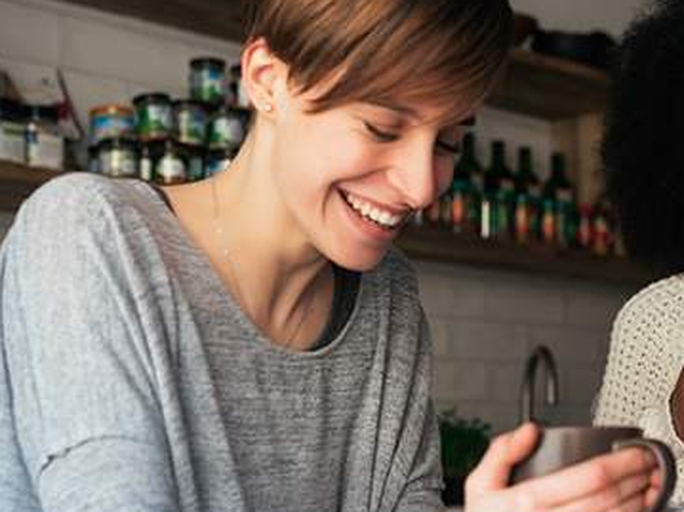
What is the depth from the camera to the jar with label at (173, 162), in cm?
285.9
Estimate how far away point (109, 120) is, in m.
2.87
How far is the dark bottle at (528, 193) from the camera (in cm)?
385.9
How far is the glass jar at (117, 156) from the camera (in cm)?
281.6
